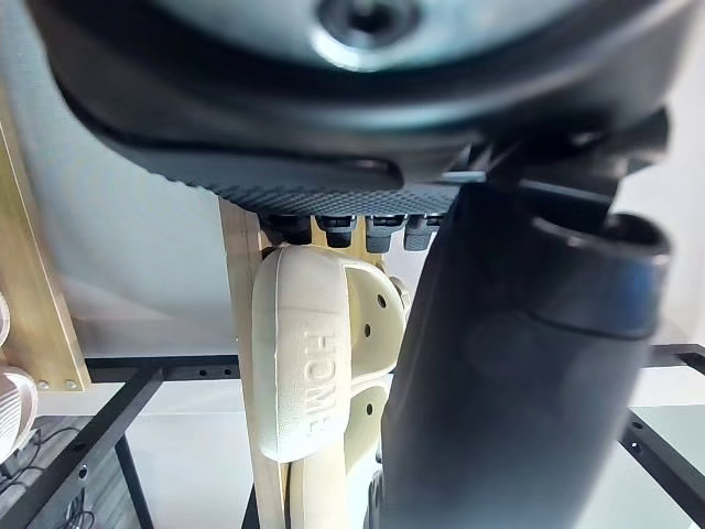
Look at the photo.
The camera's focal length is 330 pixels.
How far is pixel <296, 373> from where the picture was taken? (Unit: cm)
10.8
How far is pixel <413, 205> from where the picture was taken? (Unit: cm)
7.1
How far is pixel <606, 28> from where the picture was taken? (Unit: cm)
3.4
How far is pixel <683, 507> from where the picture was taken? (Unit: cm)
28.1
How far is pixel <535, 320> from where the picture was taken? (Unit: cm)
4.9
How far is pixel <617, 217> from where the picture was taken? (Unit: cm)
4.8
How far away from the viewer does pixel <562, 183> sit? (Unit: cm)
4.7
